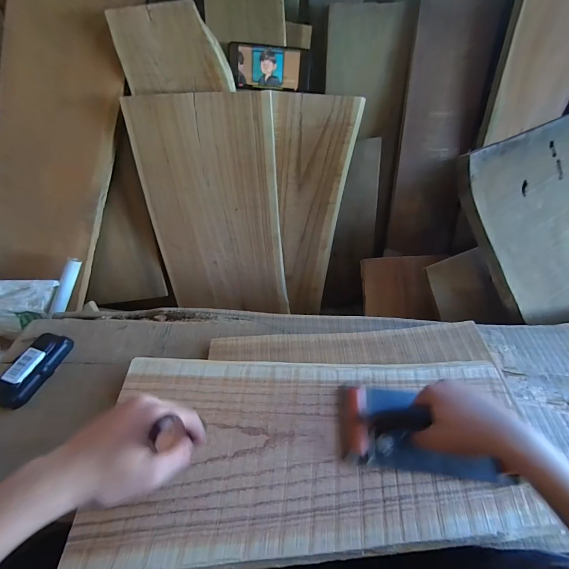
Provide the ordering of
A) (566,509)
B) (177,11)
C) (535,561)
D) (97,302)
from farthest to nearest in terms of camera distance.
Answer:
(97,302) > (177,11) > (535,561) > (566,509)

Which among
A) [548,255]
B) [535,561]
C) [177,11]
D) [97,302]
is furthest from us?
[97,302]

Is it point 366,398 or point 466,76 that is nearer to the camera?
point 366,398

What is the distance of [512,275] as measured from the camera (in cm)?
57.0

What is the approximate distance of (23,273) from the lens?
0.633 m

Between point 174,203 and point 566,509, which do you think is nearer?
point 566,509

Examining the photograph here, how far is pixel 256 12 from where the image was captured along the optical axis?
0.533 m

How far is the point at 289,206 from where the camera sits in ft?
2.182

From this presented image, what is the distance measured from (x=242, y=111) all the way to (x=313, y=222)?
276 mm

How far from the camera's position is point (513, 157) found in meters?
0.492

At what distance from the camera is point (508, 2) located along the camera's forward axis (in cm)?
53.9

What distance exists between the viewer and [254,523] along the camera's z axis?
31.6 cm

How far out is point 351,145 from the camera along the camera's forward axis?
62.4cm

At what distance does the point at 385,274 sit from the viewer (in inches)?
27.94

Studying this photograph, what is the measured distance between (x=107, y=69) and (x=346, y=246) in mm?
642

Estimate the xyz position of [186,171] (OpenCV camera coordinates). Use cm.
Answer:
(-20.6, -23.6, 59.5)

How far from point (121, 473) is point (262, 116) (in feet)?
1.920

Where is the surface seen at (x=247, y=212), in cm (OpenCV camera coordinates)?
(-8.3, -16.0, 63.1)

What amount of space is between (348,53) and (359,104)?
0.104 metres

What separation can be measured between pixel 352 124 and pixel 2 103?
0.687m

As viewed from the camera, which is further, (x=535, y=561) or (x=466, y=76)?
(x=466, y=76)

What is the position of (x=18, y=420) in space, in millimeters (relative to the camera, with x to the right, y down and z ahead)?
(-366, 188, 391)

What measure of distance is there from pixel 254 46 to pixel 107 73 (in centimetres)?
29.9
